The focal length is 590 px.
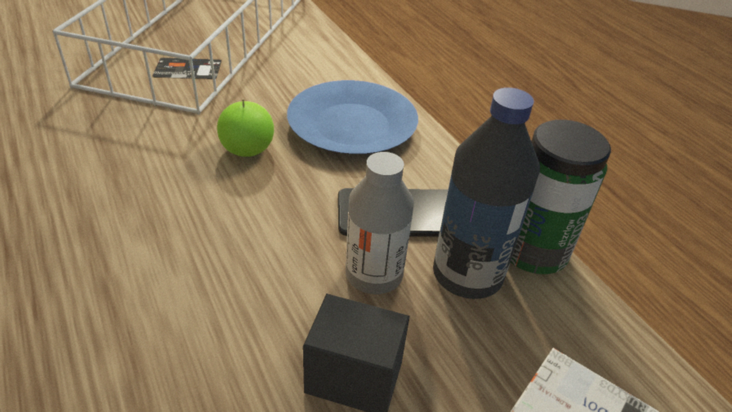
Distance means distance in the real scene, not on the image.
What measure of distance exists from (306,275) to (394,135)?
236 mm

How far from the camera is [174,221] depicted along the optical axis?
1.949 feet

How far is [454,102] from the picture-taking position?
7.286 ft

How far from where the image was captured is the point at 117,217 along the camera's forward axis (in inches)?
23.41

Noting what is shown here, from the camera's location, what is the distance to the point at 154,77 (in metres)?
0.796

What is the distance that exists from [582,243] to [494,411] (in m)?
1.342

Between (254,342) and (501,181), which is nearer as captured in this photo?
(501,181)

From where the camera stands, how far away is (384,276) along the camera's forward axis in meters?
0.525

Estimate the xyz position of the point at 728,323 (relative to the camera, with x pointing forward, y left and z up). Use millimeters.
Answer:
(1507, -926, -300)

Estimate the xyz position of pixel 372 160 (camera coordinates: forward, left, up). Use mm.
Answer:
(475, -5, 36)

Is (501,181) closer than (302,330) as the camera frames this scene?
Yes

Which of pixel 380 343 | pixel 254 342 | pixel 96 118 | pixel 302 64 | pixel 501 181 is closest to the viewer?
pixel 380 343

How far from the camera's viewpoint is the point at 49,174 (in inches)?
25.07

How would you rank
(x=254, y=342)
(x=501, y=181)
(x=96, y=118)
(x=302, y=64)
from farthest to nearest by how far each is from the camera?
(x=302, y=64), (x=96, y=118), (x=254, y=342), (x=501, y=181)

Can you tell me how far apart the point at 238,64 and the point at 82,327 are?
447 mm

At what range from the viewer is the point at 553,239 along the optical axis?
0.531 metres

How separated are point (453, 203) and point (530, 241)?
98mm

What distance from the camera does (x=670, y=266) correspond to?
1.647 m

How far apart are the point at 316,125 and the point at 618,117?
5.928 ft

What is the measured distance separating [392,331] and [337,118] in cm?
37.4

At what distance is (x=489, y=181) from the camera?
453 mm

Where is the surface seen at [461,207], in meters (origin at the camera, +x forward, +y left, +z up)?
(0.482, -0.079, -0.001)

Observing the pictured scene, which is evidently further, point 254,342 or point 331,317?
point 254,342
